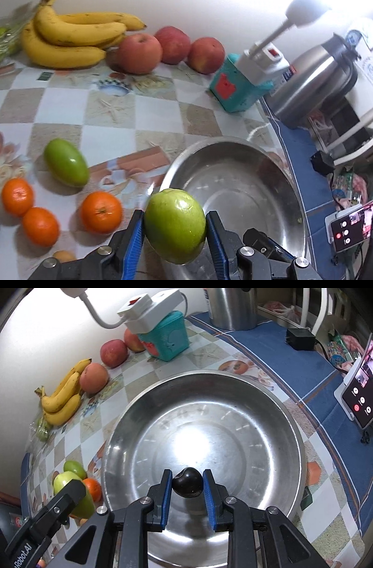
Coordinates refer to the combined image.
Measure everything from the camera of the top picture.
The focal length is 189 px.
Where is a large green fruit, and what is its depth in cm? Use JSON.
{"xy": [175, 225], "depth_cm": 9.9}
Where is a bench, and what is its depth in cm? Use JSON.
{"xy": [121, 109], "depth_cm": 23.4}
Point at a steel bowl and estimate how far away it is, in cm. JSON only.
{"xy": [277, 170], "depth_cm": 25.5}
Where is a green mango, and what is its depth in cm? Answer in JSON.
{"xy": [66, 162], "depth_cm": 15.2}
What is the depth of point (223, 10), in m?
0.301
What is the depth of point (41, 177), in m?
0.162
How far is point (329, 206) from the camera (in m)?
0.338
